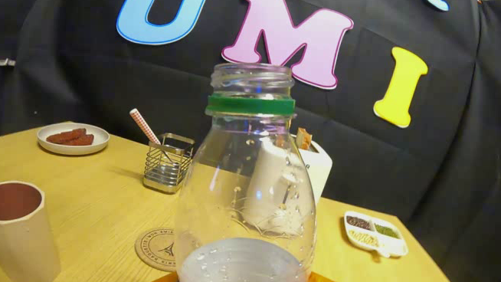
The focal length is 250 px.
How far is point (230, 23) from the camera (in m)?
0.598
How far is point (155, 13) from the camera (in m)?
0.595
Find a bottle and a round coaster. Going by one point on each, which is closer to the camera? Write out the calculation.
Bottle: at (246, 207), depth: about 8.9 cm
Round coaster: at (154, 245), depth: about 26.6 cm
Depths: 8.9 < 26.6
Answer: bottle
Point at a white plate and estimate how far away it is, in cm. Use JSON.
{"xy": [65, 149], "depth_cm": 49.4}
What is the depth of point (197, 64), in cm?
64.2
